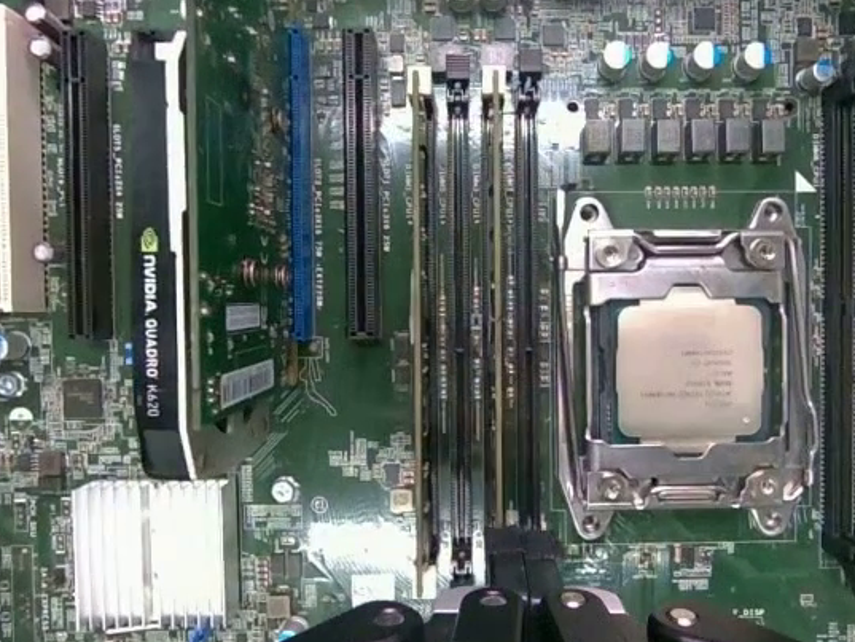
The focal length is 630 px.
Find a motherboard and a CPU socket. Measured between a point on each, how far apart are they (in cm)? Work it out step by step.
Motherboard: at (398, 241), depth ≈ 19.0 cm
CPU socket: at (685, 410), depth ≈ 18.5 cm
Gap in the image plane ≈ 9.8 cm
Depth gap = 19.0 − 18.5 = 0.5 cm
Total distance = √(gap in the image plane² + depth gap²) = √(9.8² + 0.5²) = 9.8 cm
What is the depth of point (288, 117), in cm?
17.8
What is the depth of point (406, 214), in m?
0.190
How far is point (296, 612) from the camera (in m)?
0.192
